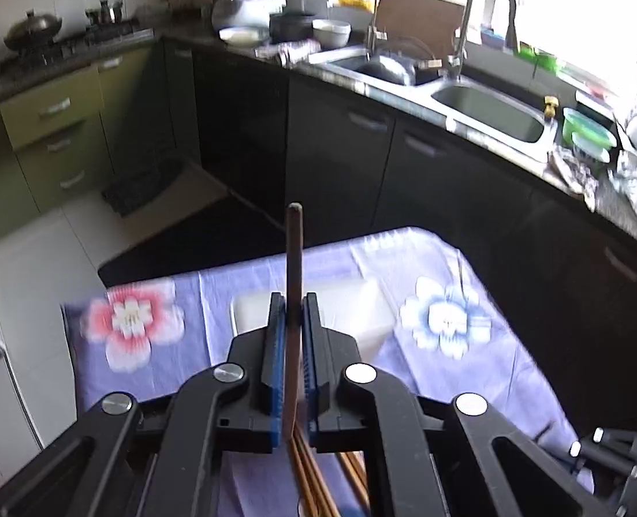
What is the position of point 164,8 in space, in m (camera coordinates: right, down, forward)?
(-0.959, -1.564, 1.683)

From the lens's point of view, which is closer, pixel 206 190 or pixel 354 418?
pixel 354 418

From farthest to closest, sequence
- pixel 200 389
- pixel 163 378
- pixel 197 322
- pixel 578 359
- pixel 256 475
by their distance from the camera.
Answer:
pixel 578 359 → pixel 197 322 → pixel 163 378 → pixel 256 475 → pixel 200 389

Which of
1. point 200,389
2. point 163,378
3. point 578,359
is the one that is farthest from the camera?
point 578,359

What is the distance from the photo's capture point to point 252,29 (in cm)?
124.5

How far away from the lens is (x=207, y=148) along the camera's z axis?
65.73 inches

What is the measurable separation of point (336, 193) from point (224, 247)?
608mm

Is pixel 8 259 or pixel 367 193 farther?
pixel 8 259

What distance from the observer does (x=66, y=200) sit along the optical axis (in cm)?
152.0

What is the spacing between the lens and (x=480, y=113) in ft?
3.573

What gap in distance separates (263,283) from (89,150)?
152.1cm

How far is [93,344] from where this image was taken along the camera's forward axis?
0.425 meters

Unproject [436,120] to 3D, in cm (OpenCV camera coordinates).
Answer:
(30.5, -34.0, 81.8)

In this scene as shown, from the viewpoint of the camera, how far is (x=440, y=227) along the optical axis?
0.990m

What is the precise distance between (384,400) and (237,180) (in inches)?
65.99

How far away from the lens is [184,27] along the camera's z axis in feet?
4.738

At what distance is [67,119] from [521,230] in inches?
69.11

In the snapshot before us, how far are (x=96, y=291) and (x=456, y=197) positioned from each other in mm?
1417

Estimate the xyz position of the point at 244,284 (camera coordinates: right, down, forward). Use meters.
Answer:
(-0.112, 0.041, 0.531)

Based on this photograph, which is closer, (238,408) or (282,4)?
(238,408)

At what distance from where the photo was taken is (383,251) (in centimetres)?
60.7

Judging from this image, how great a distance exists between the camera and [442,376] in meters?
0.454

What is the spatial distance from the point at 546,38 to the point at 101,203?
2271mm
